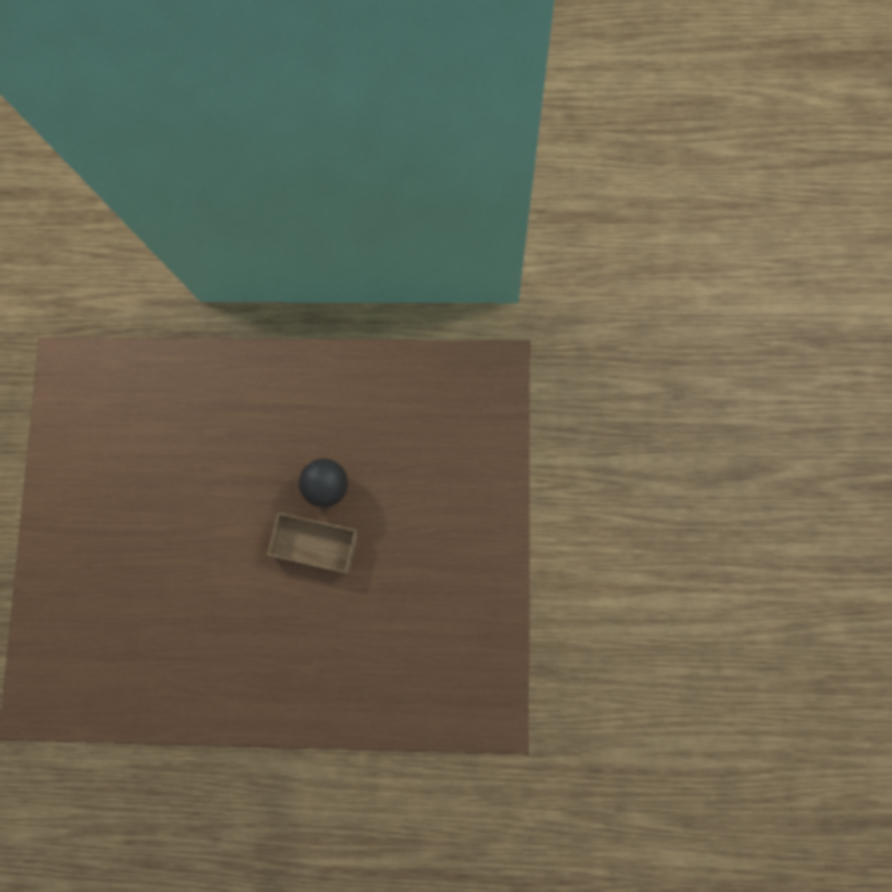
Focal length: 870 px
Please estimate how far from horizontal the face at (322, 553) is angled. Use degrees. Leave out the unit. 0
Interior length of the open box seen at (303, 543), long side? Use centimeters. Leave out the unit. 10.6
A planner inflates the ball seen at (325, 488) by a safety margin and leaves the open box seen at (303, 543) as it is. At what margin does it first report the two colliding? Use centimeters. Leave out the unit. 1.9
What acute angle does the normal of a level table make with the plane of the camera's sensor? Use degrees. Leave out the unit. 80
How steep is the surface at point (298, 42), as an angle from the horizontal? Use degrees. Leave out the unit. 90
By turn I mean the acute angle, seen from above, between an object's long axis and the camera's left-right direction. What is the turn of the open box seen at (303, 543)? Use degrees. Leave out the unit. 12
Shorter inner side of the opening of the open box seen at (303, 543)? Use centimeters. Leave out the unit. 5.5
